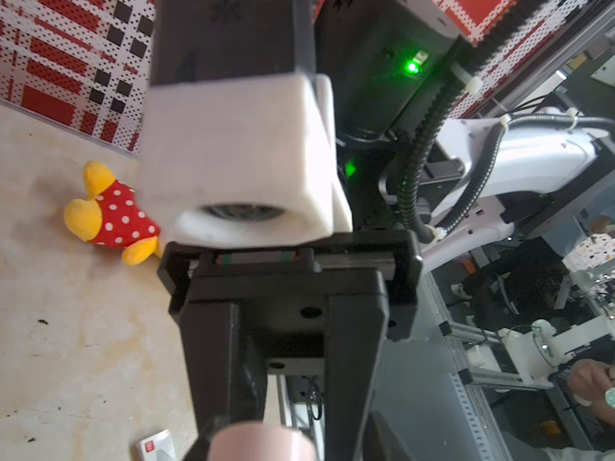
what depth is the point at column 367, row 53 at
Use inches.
It's roughly 5.7 inches from the lens.
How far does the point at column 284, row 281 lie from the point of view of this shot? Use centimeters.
Roughly 12.0 centimeters from the viewpoint.
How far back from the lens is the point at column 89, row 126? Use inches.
I'd say 22.2 inches.
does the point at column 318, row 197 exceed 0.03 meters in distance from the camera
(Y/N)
Y
